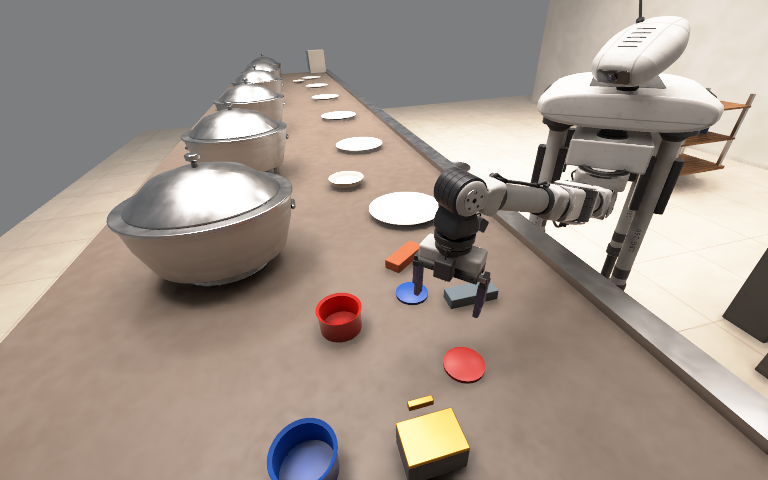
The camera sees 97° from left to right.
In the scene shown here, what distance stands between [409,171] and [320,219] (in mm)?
595

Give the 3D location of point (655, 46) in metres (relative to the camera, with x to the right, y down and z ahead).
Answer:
(0.645, -0.460, 0.810)

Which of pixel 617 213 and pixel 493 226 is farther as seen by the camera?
pixel 617 213

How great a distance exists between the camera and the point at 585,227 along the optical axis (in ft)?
9.81

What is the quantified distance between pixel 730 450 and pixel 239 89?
2650 mm

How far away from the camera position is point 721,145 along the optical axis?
4.29 m

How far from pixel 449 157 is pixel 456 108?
10.697 feet

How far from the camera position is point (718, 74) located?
4.20 meters

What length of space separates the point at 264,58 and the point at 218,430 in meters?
5.24

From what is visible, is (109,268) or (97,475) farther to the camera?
(109,268)

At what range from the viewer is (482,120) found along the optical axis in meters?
6.40

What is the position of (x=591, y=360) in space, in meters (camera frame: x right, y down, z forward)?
(0.435, 0.253, 0.715)

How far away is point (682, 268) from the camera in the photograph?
2459 mm

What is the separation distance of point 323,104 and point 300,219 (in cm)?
234.0

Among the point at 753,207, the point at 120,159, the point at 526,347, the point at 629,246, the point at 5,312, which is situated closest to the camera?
the point at 526,347

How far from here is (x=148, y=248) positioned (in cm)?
81.1

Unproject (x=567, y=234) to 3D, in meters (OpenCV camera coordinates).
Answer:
(1.564, -0.047, 2.906)

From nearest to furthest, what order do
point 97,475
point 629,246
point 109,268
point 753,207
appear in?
point 97,475
point 109,268
point 629,246
point 753,207

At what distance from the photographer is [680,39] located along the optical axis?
80.4cm

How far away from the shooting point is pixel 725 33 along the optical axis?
4.06 meters

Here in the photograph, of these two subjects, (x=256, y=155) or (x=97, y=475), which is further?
(x=256, y=155)

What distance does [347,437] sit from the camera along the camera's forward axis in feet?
1.97

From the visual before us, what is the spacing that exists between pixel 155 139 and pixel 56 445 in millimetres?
6911
